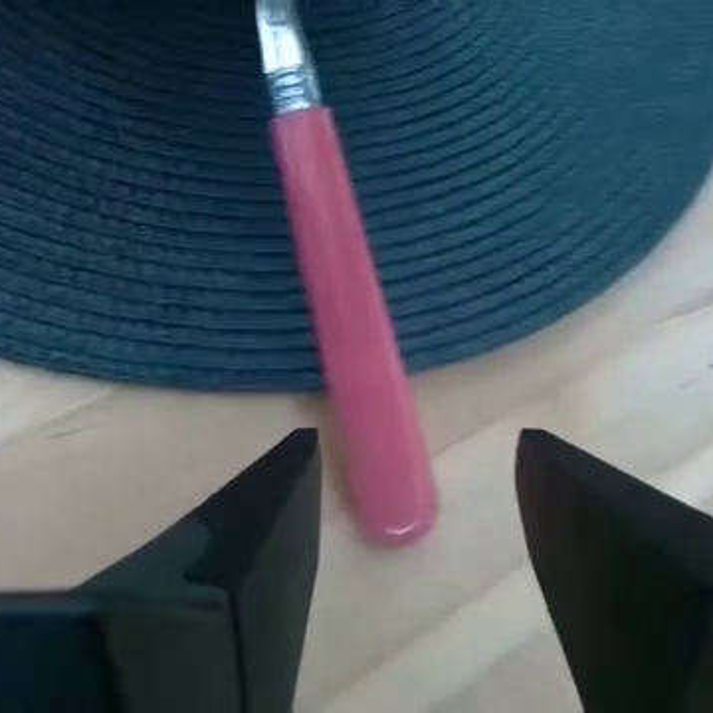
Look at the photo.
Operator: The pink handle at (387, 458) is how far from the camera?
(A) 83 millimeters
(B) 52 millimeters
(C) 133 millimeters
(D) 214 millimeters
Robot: C
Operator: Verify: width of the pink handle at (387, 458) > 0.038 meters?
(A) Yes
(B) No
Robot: B
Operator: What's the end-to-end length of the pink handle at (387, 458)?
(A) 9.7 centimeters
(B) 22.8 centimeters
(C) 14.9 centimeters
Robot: A
